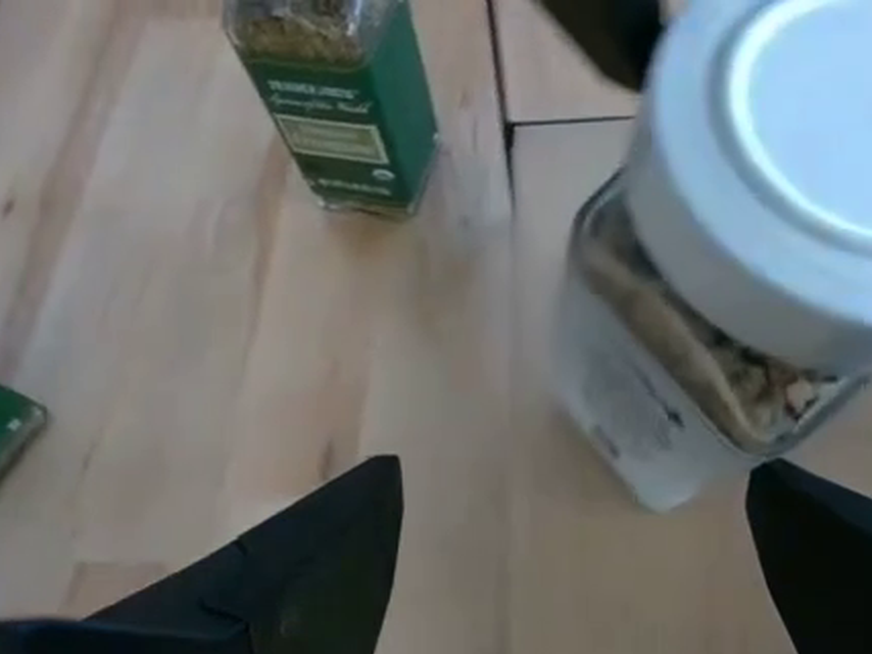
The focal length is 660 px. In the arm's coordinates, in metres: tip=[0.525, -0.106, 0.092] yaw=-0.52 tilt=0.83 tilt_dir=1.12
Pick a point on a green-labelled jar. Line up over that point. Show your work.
Green-labelled jar: pixel (331, 103)
Where the gripper would land: (576, 549)
Offset right in the image ≈ -0.070 m
Offset up in the image ≈ 0.132 m
Image right, in the arm's axes = (cos(yaw), sin(yaw)) = (cos(-0.52), sin(-0.52)) = (0.868, -0.497)
Image up, in the arm's axes = (-sin(yaw), cos(yaw)) = (0.497, 0.868)
Move = offset right × image right + offset up × image up = -0.070 × (0.868, -0.497) + 0.132 × (0.497, 0.868) = (0.005, 0.149) m
Goal = tip + move = (0.525, -0.106) + (0.005, 0.149) = (0.530, 0.043) m
Distance to move = √(0.005² + 0.149²) = 0.149 m
Lined up before moving (within 0.02 m)? 0.149 ≥ 0.02, so no
